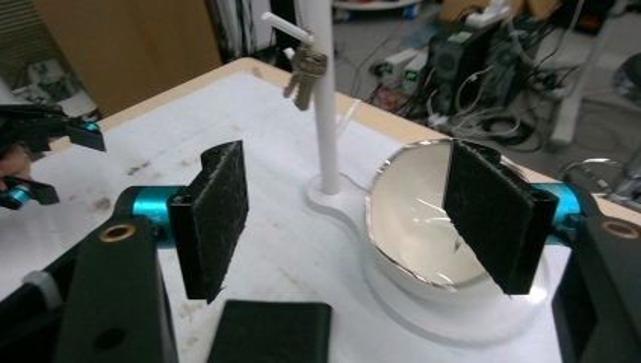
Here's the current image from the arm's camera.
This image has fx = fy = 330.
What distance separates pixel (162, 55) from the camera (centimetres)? 184.2 centimetres
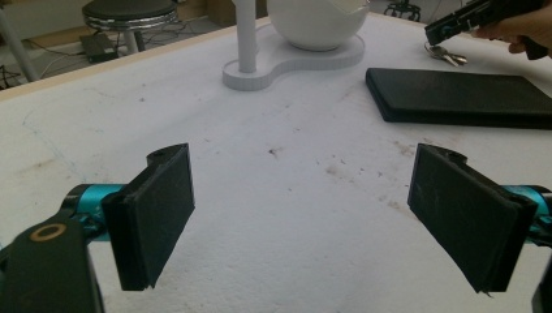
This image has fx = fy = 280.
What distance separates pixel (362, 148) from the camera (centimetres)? 24.9 centimetres
